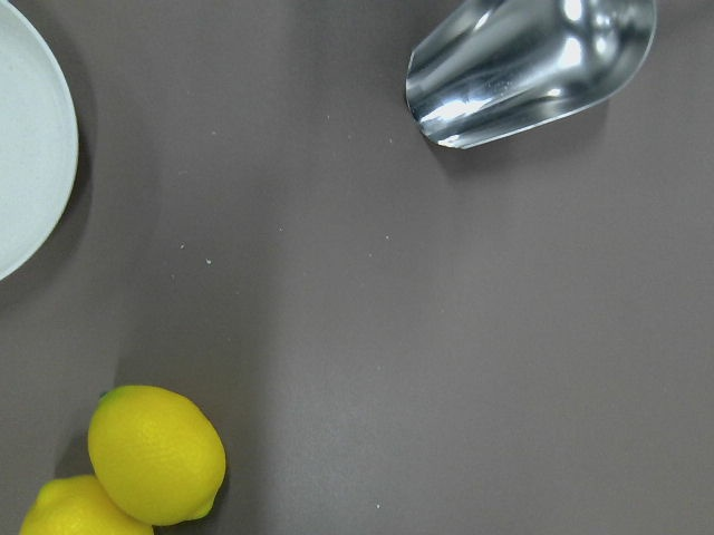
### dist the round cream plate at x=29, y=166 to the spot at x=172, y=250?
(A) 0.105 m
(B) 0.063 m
A

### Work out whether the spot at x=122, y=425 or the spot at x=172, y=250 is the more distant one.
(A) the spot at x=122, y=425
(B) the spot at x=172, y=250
B

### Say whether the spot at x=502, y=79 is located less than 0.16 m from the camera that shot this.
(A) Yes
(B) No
B

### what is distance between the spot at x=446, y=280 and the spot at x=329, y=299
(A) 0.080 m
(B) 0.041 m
A

